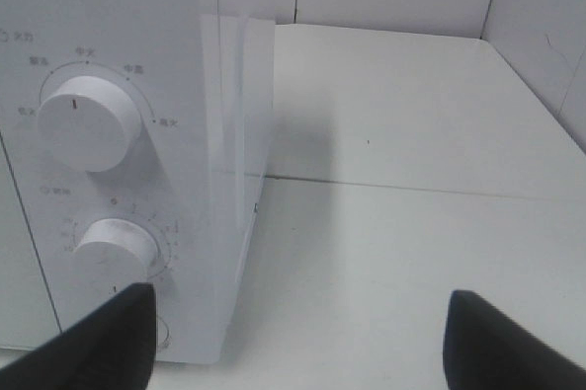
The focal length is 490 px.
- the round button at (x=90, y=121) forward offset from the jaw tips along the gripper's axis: 0.095 m
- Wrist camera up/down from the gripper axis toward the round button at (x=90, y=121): up
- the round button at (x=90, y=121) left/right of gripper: left
